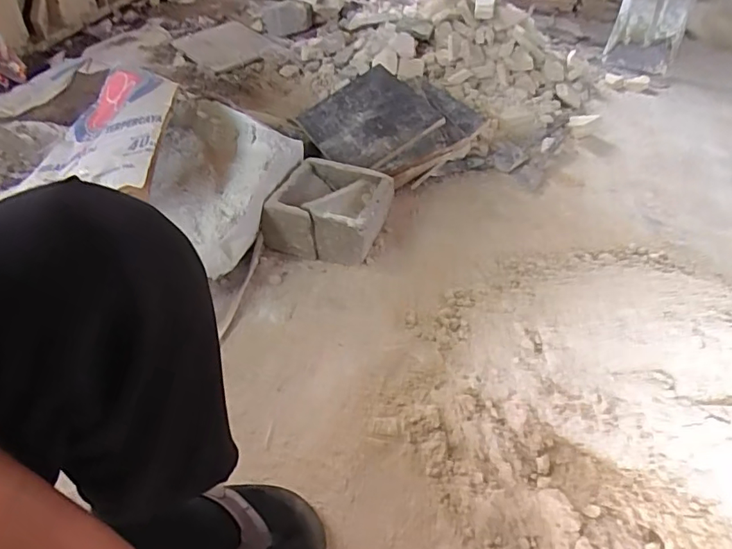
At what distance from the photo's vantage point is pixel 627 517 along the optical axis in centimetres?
63.3

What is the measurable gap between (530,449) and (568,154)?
0.87 metres

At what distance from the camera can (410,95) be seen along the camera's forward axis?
43.86 inches

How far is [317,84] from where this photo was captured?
1.37m

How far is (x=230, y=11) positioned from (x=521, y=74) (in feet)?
2.98

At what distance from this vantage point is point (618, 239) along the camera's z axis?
1.05 m

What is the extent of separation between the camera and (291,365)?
787 mm

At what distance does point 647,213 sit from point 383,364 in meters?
0.79

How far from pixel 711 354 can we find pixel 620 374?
10.9 cm

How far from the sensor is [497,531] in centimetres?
63.2

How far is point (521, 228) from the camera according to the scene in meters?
1.07

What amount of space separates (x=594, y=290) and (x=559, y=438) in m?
0.29

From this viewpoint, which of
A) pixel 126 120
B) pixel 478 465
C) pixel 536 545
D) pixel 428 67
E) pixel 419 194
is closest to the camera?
pixel 536 545

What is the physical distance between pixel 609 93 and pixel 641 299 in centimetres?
112.9

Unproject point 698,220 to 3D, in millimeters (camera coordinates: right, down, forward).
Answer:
(755, -122, 1171)

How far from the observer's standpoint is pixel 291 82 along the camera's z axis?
1366 millimetres

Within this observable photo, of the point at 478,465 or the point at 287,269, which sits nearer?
the point at 478,465

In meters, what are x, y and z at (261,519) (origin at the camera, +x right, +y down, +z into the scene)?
(-0.122, 0.284, 0.596)

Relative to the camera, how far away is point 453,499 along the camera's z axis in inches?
26.32

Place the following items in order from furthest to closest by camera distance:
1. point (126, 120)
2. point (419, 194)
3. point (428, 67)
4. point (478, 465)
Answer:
point (428, 67)
point (419, 194)
point (126, 120)
point (478, 465)

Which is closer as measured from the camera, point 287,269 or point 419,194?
point 287,269

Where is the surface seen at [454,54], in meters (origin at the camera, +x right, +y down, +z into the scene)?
(0.235, -0.586, 1.367)
